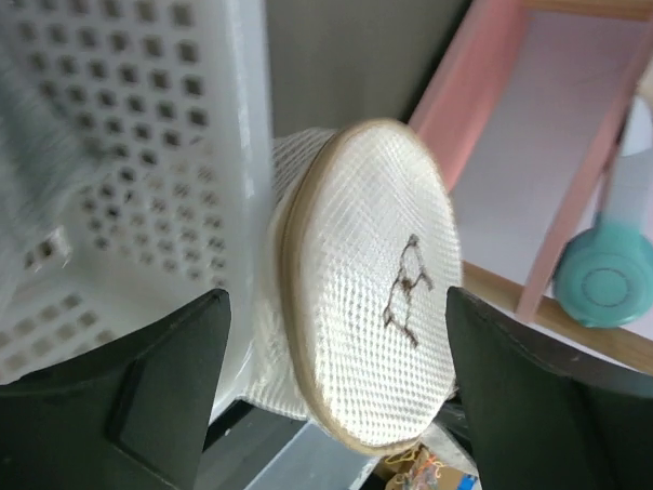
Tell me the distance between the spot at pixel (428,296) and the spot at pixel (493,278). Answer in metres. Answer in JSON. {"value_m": 0.234}
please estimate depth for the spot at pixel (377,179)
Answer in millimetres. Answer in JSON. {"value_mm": 191}
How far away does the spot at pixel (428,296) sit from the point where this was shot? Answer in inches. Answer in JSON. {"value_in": 9.3}
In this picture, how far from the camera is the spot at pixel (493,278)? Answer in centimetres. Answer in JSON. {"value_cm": 43.8}
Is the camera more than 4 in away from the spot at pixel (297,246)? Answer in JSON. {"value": true}
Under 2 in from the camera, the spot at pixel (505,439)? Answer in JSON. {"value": false}
